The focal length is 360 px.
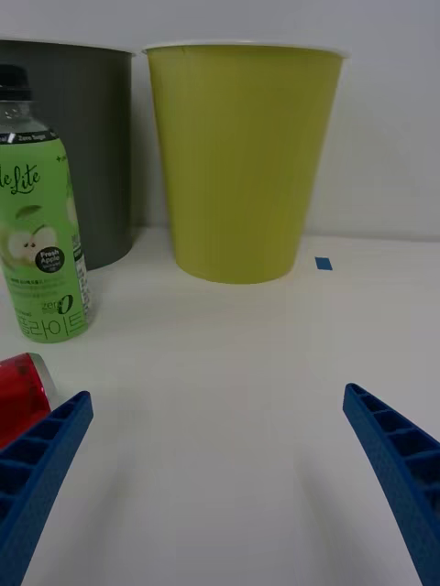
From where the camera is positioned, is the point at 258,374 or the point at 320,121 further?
the point at 320,121

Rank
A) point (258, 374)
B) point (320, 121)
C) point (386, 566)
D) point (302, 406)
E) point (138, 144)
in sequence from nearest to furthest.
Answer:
point (386, 566)
point (302, 406)
point (258, 374)
point (320, 121)
point (138, 144)

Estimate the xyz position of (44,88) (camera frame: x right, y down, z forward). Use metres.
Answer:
(-0.151, -0.178, 0.307)

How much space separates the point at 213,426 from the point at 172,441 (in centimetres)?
2.8

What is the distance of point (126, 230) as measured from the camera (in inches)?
18.08

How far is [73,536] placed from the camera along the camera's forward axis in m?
0.18

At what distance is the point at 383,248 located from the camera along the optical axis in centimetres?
51.8

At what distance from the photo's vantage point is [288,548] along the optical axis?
0.18m

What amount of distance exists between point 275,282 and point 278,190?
4.23 inches

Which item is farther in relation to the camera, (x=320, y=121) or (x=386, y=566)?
(x=320, y=121)

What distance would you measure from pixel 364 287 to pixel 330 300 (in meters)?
0.06

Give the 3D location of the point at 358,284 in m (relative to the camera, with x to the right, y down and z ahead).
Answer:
(0.164, -0.011, 0.420)

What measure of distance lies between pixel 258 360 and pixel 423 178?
39.9 centimetres

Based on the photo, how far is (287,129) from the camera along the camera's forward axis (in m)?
0.33

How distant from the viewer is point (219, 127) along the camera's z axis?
0.32 metres

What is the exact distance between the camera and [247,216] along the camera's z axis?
0.37m

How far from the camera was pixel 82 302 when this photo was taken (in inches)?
12.19

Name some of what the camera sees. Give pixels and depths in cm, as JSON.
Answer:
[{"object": "red can", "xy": [20, 396], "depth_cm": 19.7}, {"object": "light green bin", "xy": [240, 157], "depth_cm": 33.4}, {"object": "green black-capped bottle", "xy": [43, 236], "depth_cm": 26.5}, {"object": "gray bin", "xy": [90, 151], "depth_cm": 36.3}]
